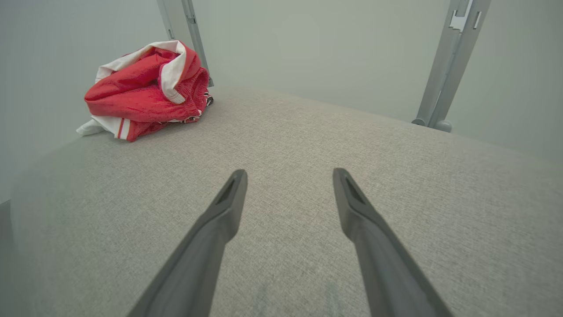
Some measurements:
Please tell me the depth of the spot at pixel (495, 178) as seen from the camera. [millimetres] ~224 millimetres
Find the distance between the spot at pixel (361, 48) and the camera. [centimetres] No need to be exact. ~61 centimetres
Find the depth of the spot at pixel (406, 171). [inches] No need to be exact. ~9 inches
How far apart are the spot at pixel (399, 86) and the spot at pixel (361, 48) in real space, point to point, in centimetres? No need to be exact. ~15 centimetres
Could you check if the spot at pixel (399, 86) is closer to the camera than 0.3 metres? no
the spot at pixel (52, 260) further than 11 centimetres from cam yes
